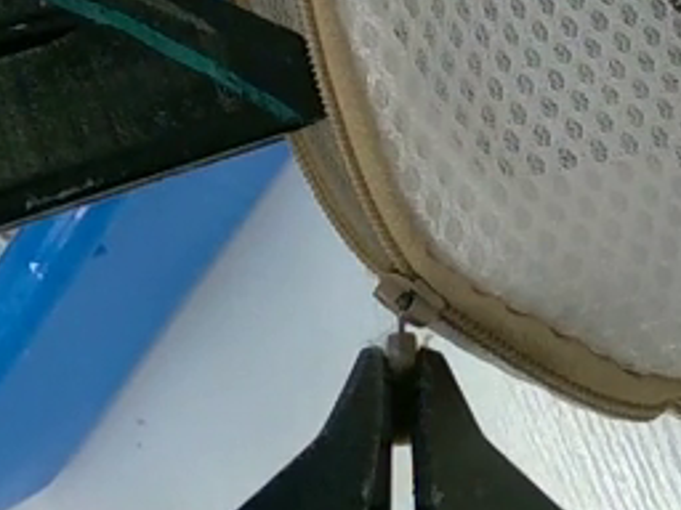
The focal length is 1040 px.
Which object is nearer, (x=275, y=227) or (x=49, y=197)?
(x=49, y=197)

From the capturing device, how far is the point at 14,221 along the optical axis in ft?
0.468

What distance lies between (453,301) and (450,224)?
0.010 m

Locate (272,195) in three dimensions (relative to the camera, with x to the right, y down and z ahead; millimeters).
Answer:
(-23, -21, 360)

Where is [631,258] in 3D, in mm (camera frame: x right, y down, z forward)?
(42, 1, 146)

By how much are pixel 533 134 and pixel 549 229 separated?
0.014 meters

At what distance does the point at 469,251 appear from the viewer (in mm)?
140

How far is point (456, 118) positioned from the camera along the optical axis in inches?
5.58

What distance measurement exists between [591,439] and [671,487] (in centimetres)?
2.6

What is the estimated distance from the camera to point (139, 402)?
0.401m

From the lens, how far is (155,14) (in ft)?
0.466

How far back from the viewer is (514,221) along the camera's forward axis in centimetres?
14.2

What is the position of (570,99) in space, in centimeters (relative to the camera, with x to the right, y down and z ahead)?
(3.3, -2.2, 14.6)

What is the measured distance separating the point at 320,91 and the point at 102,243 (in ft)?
0.403

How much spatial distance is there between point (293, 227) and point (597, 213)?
21.8cm

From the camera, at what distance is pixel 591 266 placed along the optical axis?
144 mm

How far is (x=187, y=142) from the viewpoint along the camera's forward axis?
0.144 meters

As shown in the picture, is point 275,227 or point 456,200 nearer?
point 456,200

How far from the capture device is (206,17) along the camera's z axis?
5.61 inches

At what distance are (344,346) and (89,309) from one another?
0.097 meters
